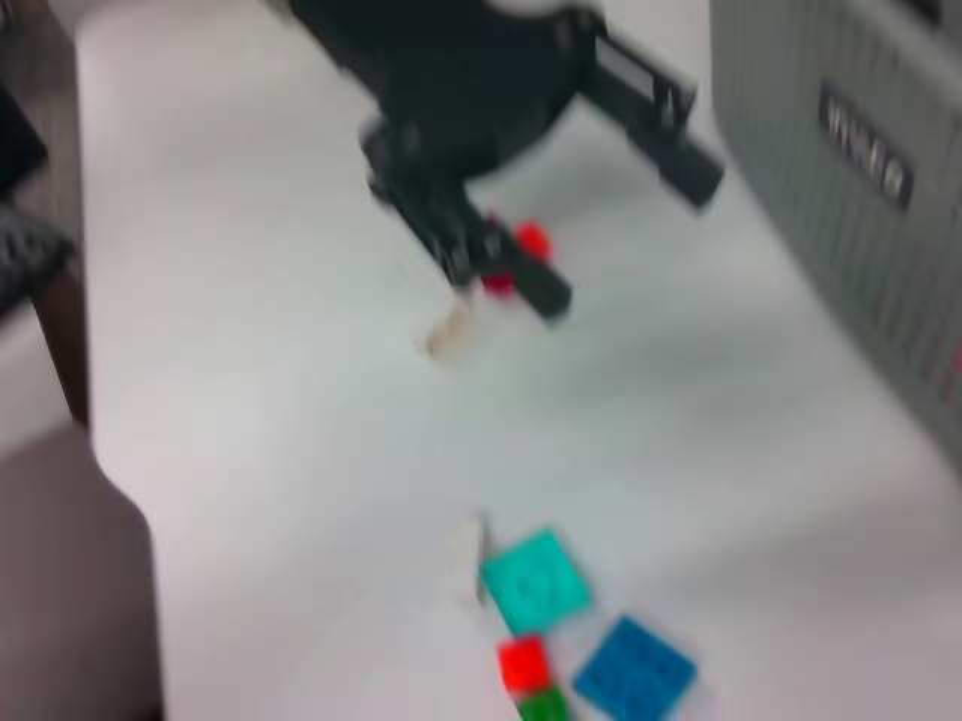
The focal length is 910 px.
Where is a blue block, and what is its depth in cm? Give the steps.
Location: (535, 586)
Edge pixels: (515, 547), (556, 622)
Apparent size = sqrt((556 - 515)**2 + (622 - 547)**2) = 85 px
True size ~ 3.2 cm
Depth = focal length * true size / apparent size = 910 * 3.2 / 85 = 34.3 cm
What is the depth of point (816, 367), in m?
0.38
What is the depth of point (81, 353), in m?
0.73
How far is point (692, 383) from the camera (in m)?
0.38
